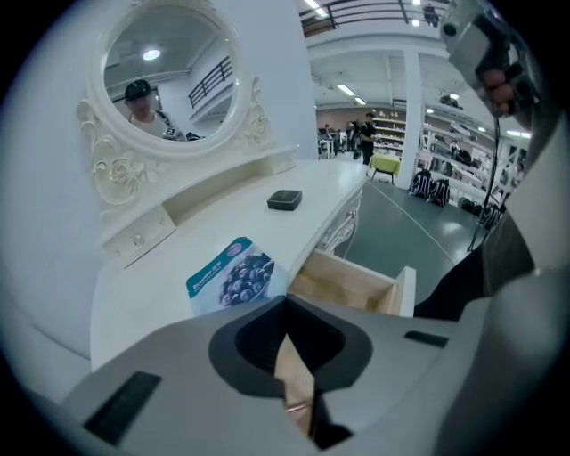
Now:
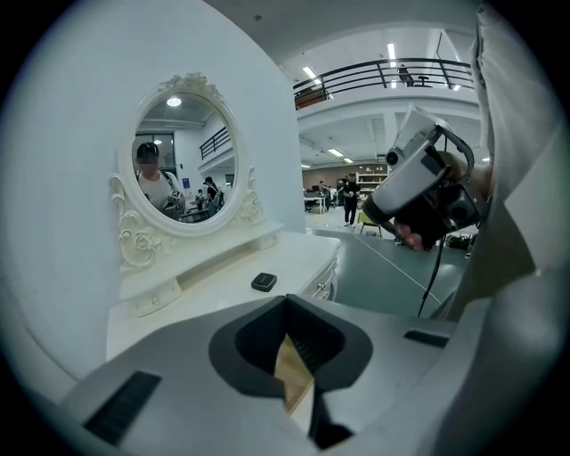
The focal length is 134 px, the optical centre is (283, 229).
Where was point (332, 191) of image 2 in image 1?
[342, 134]
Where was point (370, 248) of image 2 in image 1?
[384, 195]
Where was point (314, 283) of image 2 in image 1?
[343, 210]
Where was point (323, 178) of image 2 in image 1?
[330, 121]
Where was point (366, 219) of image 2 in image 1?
[379, 165]
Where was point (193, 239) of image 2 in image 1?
[186, 161]
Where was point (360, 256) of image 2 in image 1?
[373, 200]
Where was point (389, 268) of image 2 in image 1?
[403, 216]
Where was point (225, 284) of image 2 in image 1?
[232, 209]
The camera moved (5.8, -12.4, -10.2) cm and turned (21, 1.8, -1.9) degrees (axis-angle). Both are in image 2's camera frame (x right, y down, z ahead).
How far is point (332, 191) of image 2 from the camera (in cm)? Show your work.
Match in image 1: (342, 134)
Lens distortion: too large to triangulate
Depth by eye ~ 544.7 cm
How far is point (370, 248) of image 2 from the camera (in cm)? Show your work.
Match in image 1: (384, 195)
Lens distortion: too large to triangulate
Depth by eye ~ 192.2 cm
